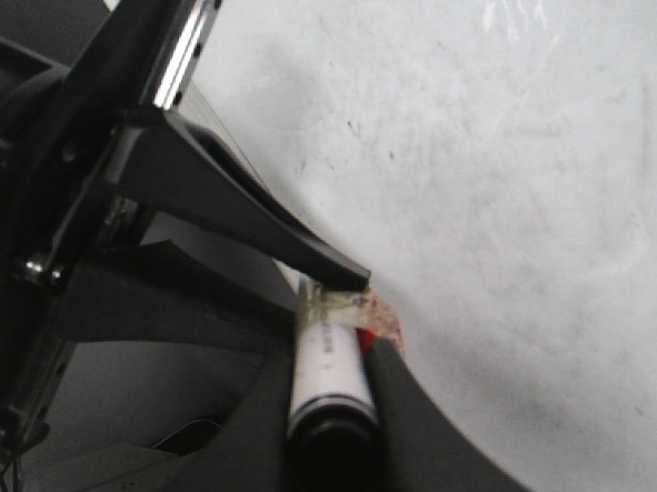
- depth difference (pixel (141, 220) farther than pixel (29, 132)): 1 inch
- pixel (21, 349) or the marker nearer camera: the marker
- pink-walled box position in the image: no pink-walled box in view
